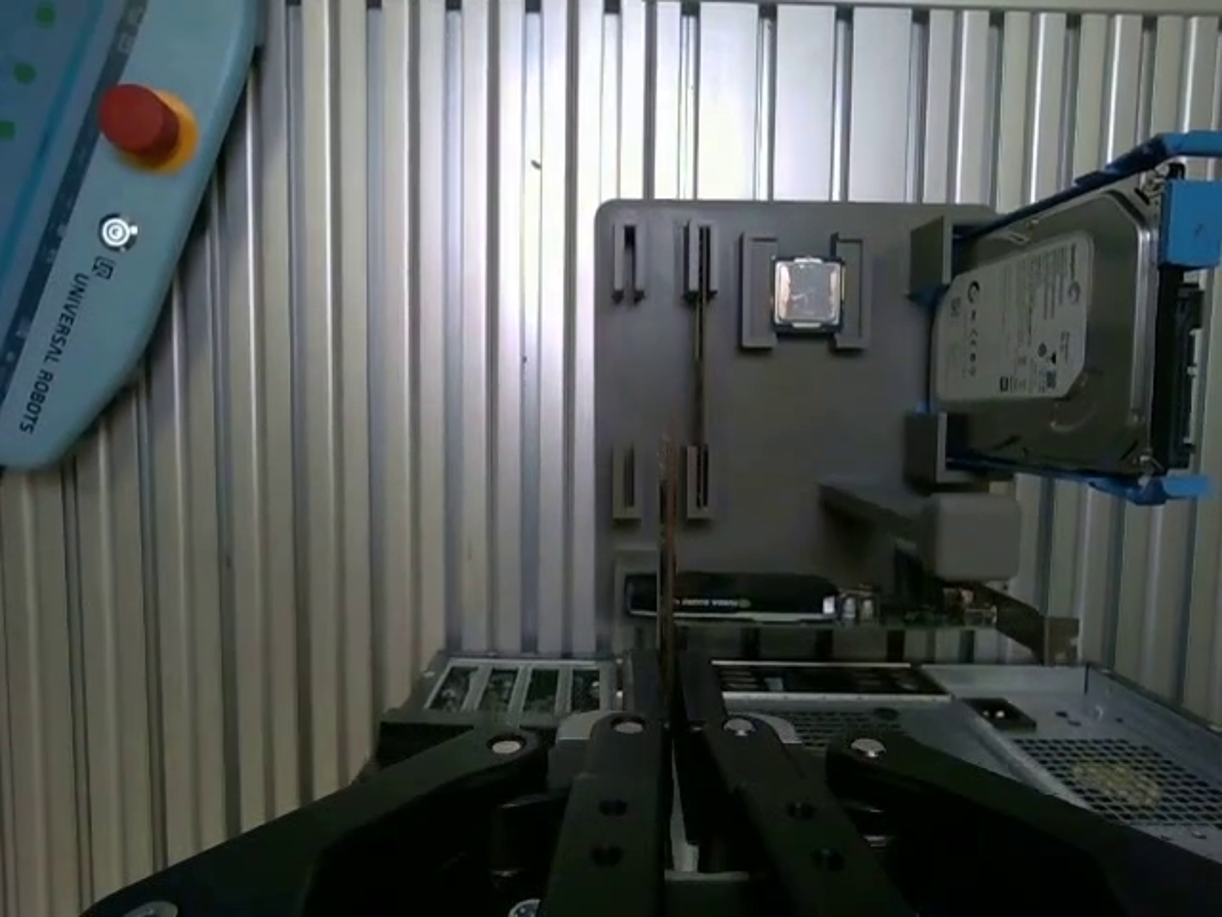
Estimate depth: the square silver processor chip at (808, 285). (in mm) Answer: 370 mm
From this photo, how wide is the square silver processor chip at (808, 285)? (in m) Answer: 0.034 m
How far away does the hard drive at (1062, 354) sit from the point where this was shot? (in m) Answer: 0.281 m
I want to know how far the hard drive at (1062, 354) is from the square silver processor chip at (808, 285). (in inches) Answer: 4.9 in
